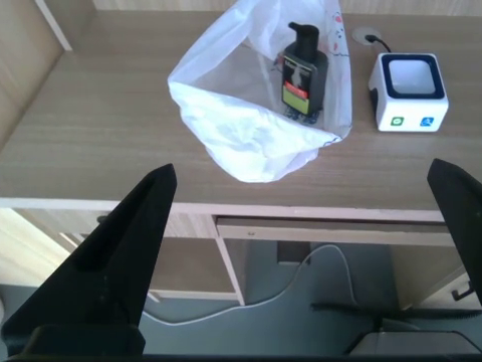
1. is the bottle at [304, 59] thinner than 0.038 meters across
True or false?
False.
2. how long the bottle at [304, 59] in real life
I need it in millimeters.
128 millimeters.
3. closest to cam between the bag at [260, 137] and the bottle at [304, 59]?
The bag.
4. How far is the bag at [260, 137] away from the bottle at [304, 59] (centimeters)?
14.5 centimeters.
